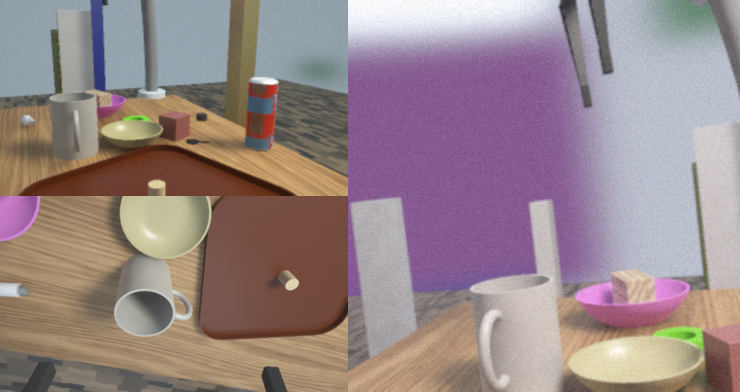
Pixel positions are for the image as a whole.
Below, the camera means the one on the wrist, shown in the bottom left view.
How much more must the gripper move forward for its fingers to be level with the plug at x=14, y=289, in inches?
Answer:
8.7 inches along the approach axis.
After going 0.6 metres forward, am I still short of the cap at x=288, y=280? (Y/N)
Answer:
N
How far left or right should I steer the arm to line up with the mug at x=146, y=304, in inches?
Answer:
1.7 inches left or so.
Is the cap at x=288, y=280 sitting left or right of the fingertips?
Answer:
Hmm, right.
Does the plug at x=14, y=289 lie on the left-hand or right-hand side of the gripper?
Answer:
Left.
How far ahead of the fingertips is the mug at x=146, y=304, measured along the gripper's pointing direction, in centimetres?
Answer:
Estimated 23.0 centimetres.
